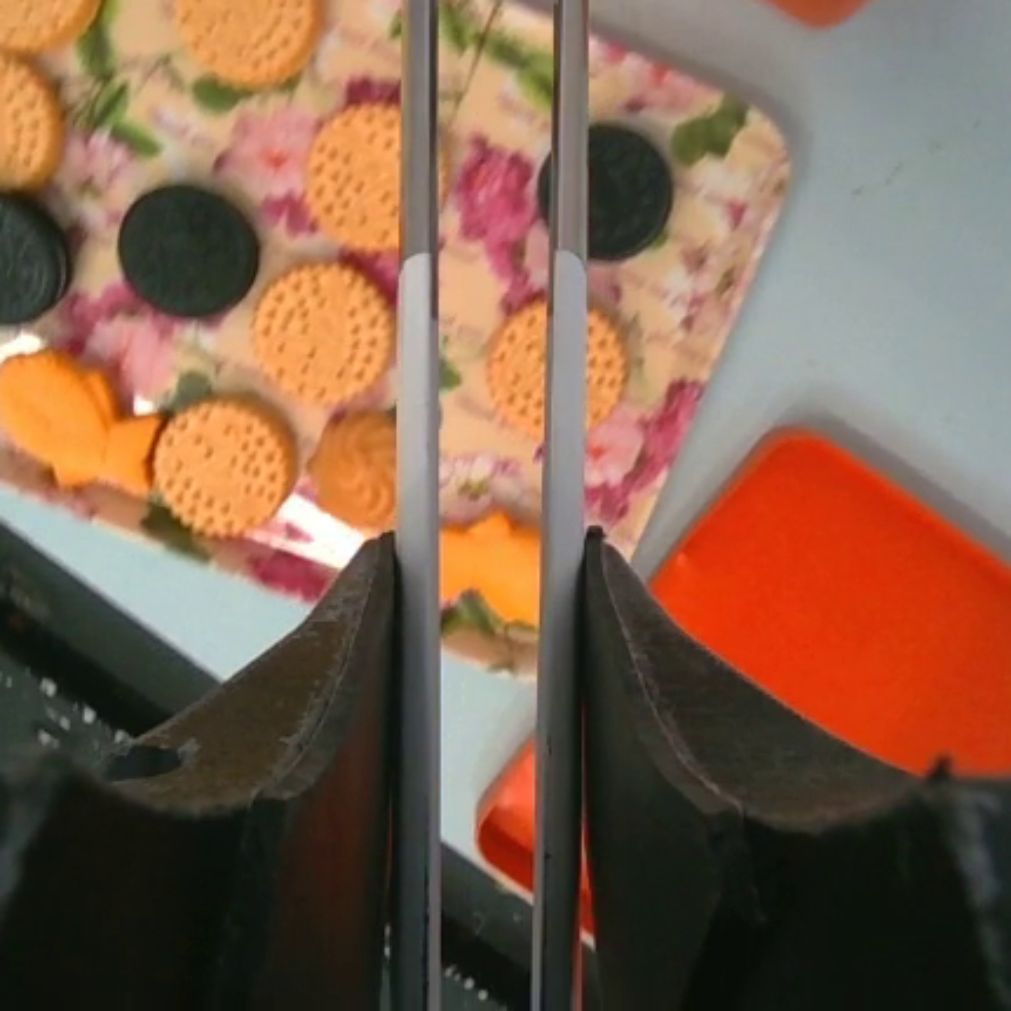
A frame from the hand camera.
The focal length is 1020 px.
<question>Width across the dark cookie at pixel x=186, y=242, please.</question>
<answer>Roughly 4.6cm.</answer>
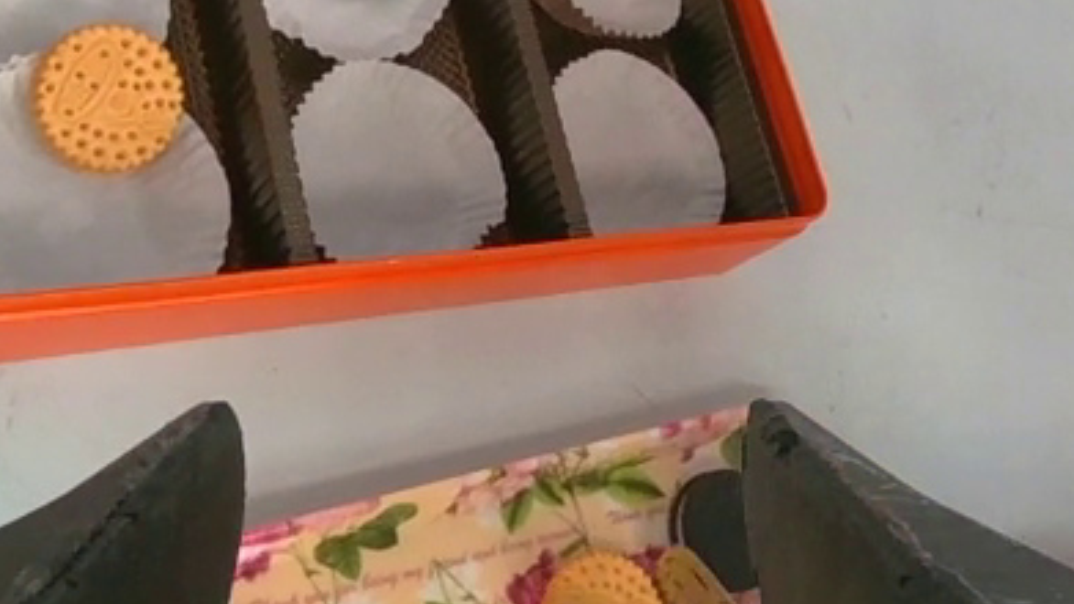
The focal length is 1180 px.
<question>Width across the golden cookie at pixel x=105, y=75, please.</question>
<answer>Roughly 4.6cm.</answer>
